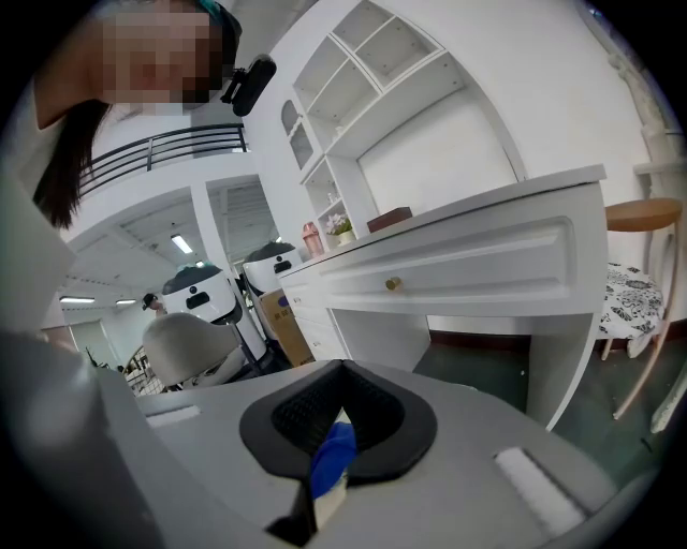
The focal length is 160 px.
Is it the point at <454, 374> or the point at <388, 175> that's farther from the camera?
The point at <388, 175>
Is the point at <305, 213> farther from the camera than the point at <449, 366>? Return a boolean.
True
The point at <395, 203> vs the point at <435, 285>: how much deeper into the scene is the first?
0.582 m
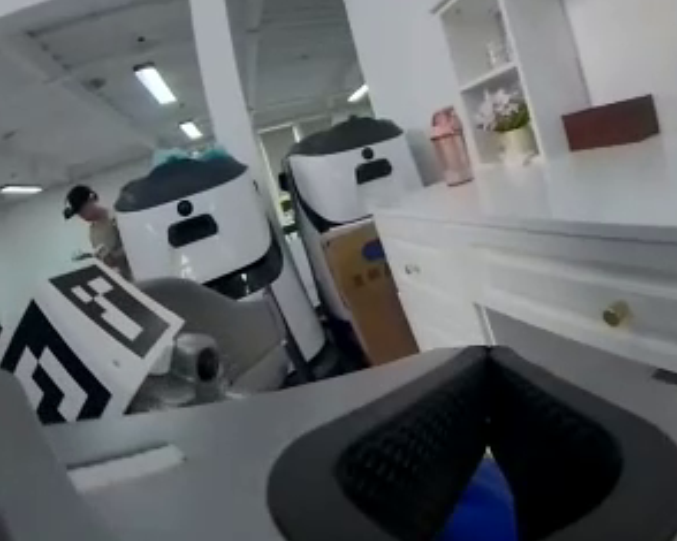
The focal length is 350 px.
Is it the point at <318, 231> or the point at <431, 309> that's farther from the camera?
The point at <318, 231>
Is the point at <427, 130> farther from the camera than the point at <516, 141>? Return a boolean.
True
